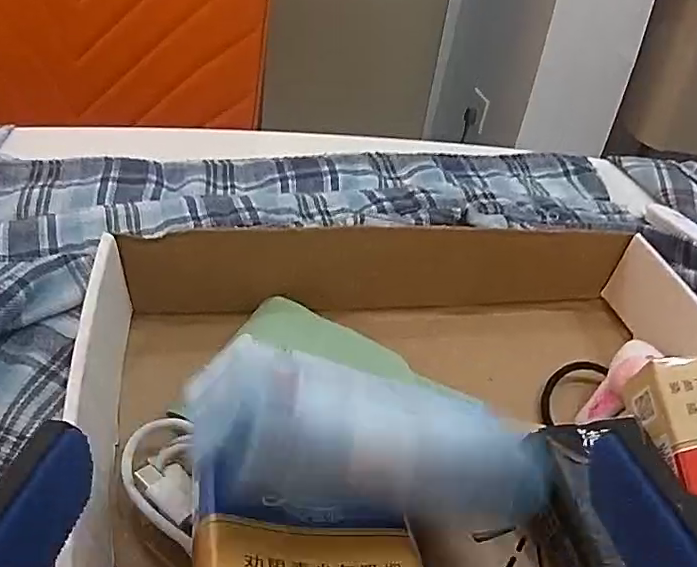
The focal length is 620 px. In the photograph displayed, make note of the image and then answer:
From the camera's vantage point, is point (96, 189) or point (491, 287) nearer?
point (491, 287)

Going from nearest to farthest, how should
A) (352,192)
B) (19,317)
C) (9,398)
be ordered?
1. (9,398)
2. (19,317)
3. (352,192)

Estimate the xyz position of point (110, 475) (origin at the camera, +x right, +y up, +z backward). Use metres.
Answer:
(-0.073, -0.060, -0.174)

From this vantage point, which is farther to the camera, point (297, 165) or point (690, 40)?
point (690, 40)

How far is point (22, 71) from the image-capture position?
506 millimetres

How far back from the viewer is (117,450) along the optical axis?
0.188m

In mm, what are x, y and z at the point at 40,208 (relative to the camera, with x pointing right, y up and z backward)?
(-154, 36, -278)

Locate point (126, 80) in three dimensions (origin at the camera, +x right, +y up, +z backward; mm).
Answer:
(-200, 181, -506)

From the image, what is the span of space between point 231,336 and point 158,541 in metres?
0.092

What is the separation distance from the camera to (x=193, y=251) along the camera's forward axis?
9.01 inches

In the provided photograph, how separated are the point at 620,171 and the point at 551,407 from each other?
26.6 cm

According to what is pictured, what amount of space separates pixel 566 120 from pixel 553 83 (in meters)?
0.103

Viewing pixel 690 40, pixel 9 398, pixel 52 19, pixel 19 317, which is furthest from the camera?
pixel 690 40

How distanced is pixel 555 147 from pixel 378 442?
1.285m

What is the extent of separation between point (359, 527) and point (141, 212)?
0.658ft

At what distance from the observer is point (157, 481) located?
16.8cm

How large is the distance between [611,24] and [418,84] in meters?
0.458

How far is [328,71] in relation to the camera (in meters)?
1.000

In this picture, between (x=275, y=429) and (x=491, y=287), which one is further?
(x=491, y=287)

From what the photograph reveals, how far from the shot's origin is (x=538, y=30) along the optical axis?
1.139 metres

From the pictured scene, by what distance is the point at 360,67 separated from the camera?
3.302 feet

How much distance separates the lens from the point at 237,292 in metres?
0.243

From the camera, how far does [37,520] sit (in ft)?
0.284
